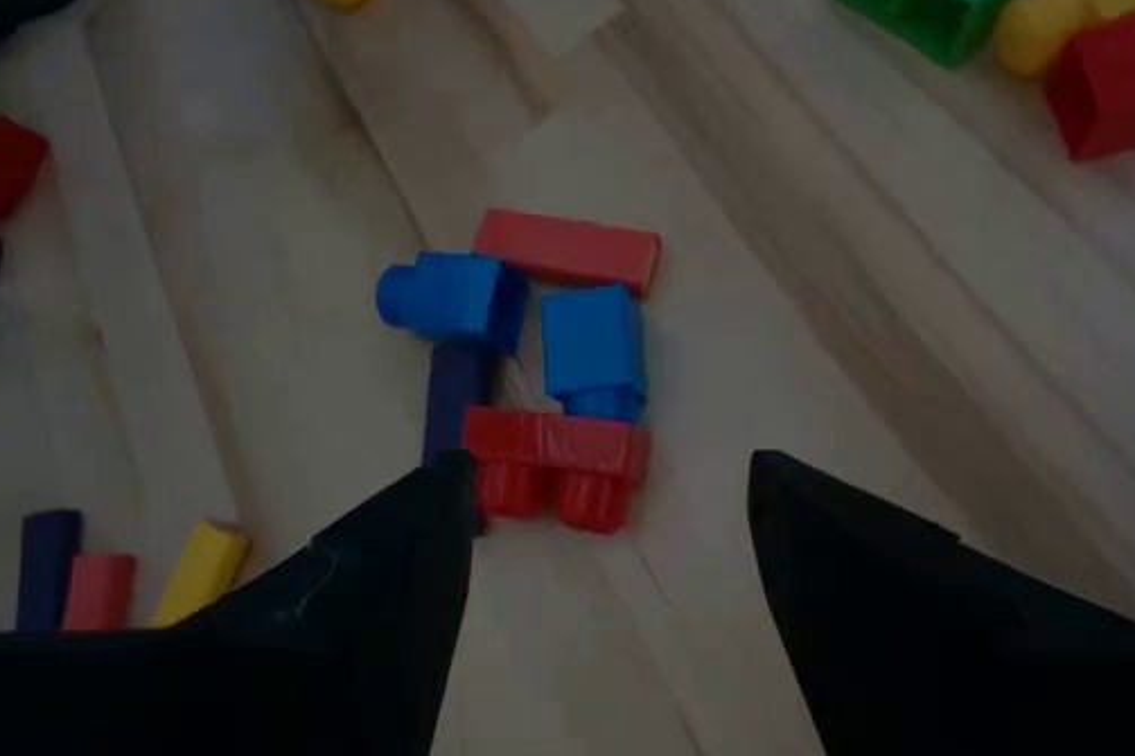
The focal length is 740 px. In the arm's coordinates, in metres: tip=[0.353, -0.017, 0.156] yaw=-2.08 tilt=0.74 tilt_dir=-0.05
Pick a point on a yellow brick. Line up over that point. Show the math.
Yellow brick: pixel (1041, 19)
Spot straight below the gripper: (756, 536)
Gap right in the image ≈ 0.110 m
Gap up in the image ≈ 0.166 m
Image right, in the arm's axes = (cos(yaw), sin(yaw)) = (cos(-2.08), sin(-2.08)) = (-0.487, -0.873)
Image up, in the arm's axes = (-sin(yaw), cos(yaw)) = (0.873, -0.487)
Move = gap right · image right + gap up · image up = 0.110 · (-0.487, -0.873) + 0.166 · (0.873, -0.487) = (0.091, -0.177) m
Goal = tip + move = (0.353, -0.017) + (0.091, -0.177) = (0.444, -0.194) m
Length of the move = √(0.091² + (-0.177)²) = 0.199 m
Already lined up (within 0.02 m)? 0.199 ≥ 0.02, so no
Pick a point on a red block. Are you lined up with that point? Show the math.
Red block: pixel (574, 251)
Spot straight below the gripper: (756, 536)
Gap right in the image ≈ -0.061 m
Gap up in the image ≈ 0.111 m
Image right, in the arm's axes = (cos(yaw), sin(yaw)) = (cos(-2.08), sin(-2.08)) = (-0.487, -0.873)
Image up, in the arm's axes = (-sin(yaw), cos(yaw)) = (0.873, -0.487)
Move = gap right · image right + gap up · image up = -0.061 · (-0.487, -0.873) + 0.111 · (0.873, -0.487) = (0.127, -0.001) m
Goal = tip + move = (0.353, -0.017) + (0.127, -0.001) = (0.480, -0.018) m
Length of the move = √(0.127² + (-0.001)²) = 0.127 m
Lined up (within 0.02 m)? 0.127 ≥ 0.02, so no
